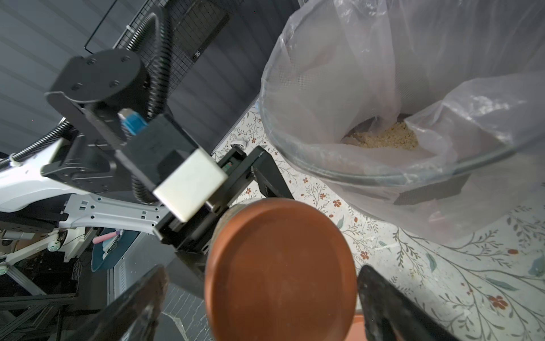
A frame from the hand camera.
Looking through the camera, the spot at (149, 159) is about 3.5 in away.
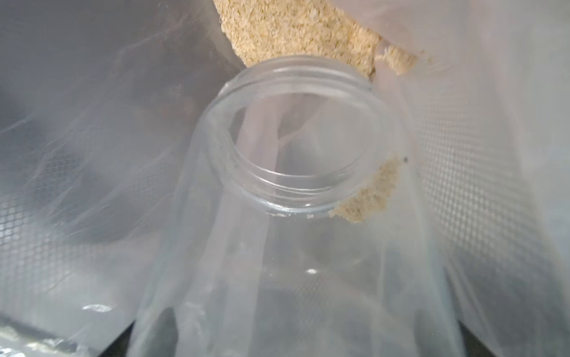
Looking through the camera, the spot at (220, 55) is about 9.9 in away.
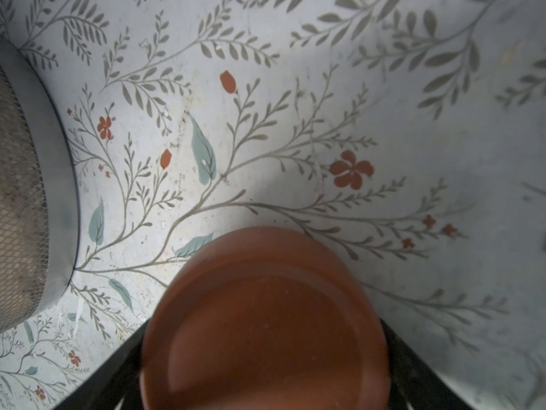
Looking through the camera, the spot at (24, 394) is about 9.3 in away.
